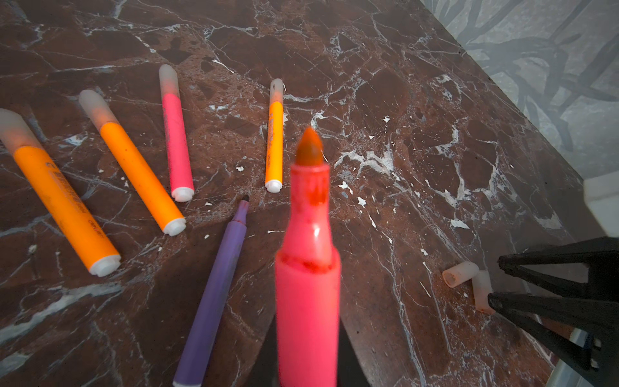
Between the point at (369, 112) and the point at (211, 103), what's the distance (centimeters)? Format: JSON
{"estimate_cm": 20.3}
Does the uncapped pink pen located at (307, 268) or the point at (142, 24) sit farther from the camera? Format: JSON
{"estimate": "point at (142, 24)"}
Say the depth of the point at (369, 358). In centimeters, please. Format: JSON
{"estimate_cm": 16.8}
